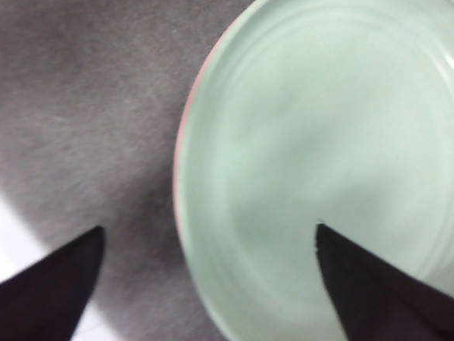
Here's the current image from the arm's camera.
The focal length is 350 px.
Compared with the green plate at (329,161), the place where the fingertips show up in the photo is lower.
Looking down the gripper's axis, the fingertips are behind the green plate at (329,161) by 78 mm.
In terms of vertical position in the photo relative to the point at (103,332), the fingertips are further up.
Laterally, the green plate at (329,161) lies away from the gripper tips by 66 mm to the right.
